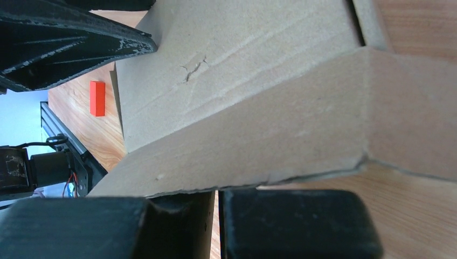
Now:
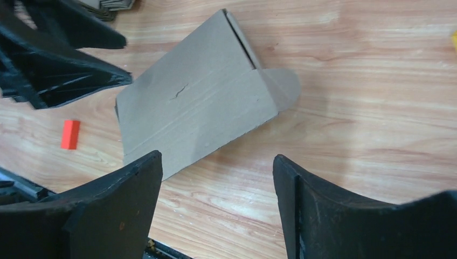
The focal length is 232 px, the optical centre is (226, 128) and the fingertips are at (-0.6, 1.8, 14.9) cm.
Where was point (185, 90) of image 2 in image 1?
[201, 72]
